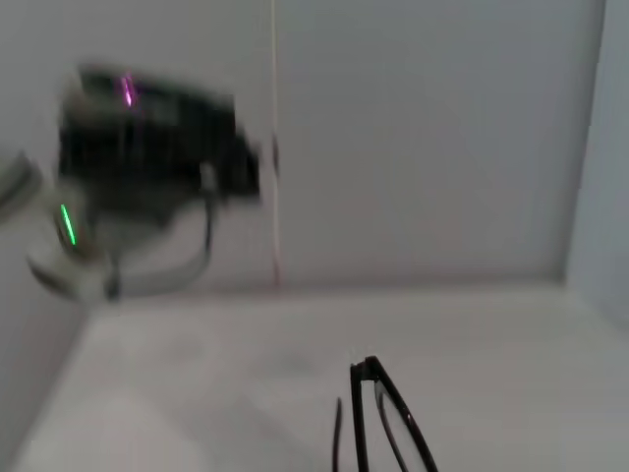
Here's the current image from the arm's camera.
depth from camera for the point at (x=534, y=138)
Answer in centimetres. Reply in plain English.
The point at (x=534, y=138) appears at a camera distance of 80.8 cm.

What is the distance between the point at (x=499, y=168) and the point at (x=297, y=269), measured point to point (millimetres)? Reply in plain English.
The point at (x=499, y=168) and the point at (x=297, y=269) sit about 309 mm from each other.

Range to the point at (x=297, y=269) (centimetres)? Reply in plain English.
Along the camera's viewing axis, the point at (x=297, y=269) is 81.8 cm out.

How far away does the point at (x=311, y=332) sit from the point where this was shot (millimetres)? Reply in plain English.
The z-distance from the camera to the point at (x=311, y=332) is 716 mm.

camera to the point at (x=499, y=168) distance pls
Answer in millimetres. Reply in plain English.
The depth of the point at (x=499, y=168) is 814 mm.

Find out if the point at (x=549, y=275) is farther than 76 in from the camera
No.

